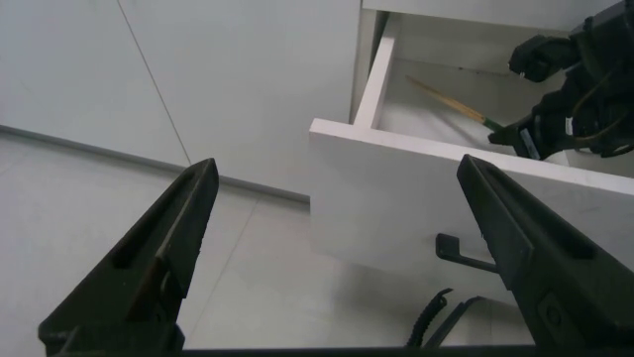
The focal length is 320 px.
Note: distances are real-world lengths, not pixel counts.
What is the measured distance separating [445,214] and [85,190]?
97.3cm

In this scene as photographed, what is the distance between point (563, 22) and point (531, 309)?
1.393 feet

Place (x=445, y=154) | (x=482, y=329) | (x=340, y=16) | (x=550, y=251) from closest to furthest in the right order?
(x=550, y=251) < (x=445, y=154) < (x=340, y=16) < (x=482, y=329)

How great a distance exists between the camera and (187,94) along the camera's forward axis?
620 mm

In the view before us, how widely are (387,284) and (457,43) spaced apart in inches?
20.56

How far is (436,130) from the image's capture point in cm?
52.4

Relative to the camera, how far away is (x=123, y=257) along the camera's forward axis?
3.09 inches

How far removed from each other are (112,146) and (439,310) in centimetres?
87.8

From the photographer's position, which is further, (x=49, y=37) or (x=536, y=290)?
(x=49, y=37)

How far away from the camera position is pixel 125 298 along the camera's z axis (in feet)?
0.22

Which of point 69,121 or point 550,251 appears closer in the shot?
point 550,251

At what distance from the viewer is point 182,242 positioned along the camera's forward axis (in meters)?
0.09

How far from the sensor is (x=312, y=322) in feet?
2.26

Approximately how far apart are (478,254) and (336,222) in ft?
0.48

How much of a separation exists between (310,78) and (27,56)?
0.61 m

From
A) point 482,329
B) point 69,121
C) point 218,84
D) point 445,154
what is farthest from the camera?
point 69,121

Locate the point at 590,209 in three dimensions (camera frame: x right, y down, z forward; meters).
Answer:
(0.215, 0.022, 0.247)

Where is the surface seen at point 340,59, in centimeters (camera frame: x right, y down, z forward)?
(3.9, -18.1, 48.3)

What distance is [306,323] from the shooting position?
0.69 metres

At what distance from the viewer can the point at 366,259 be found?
390 mm

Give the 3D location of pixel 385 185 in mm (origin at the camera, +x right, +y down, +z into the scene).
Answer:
(64, 4, 291)

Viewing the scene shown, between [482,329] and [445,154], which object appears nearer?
[445,154]

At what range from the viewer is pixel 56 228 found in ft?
2.73
